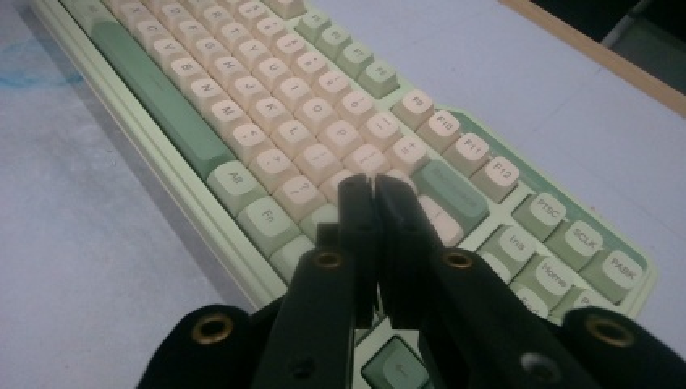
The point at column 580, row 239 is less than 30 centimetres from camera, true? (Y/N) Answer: Y
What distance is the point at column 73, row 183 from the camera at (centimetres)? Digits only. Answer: 16.6
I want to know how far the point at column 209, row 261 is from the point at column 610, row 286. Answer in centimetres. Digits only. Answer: 17.6
